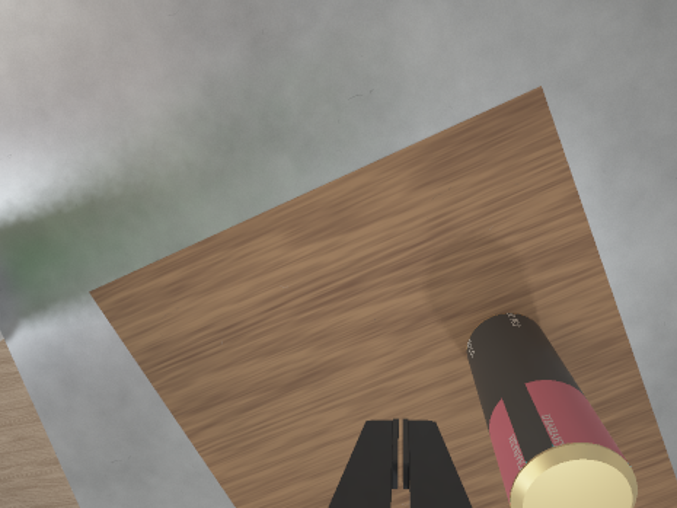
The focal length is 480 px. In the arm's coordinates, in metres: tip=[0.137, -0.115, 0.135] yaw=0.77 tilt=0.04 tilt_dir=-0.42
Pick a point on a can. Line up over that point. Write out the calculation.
Can: at (543, 422)
Spot straight below the gripper: (396, 230)
Gap right in the image ≈ 0.064 m
Gap up in the image ≈ -0.056 m
Image right, in the arm's axes = (cos(yaw), sin(yaw)) = (cos(0.77), sin(0.77)) = (0.718, 0.696)
Image up, in the arm's axes = (-sin(yaw), cos(yaw)) = (-0.696, 0.718)
Move = gap right × image right + gap up × image up = 0.064 × (0.718, 0.696) + (-0.056) × (-0.696, 0.718) = (0.085, 0.004) m
Goal = tip + move = (0.137, -0.115) + (0.085, 0.004) = (0.222, -0.111) m
Distance to move = √(0.085² + 0.004²) = 0.085 m
Lined up to begin with (within 0.02 m)? 0.085 ≥ 0.02, so no
